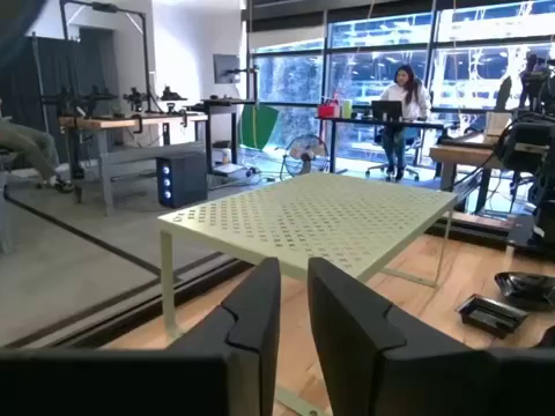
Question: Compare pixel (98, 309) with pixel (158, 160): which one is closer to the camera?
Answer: Pixel (98, 309)

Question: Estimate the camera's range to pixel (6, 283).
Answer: 209cm

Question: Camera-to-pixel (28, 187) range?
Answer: 422cm

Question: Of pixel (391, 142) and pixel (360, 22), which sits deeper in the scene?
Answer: Pixel (360, 22)

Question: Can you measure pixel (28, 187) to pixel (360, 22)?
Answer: 430cm

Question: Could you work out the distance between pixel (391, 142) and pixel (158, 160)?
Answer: 226cm

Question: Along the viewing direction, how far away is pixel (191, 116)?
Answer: 396cm

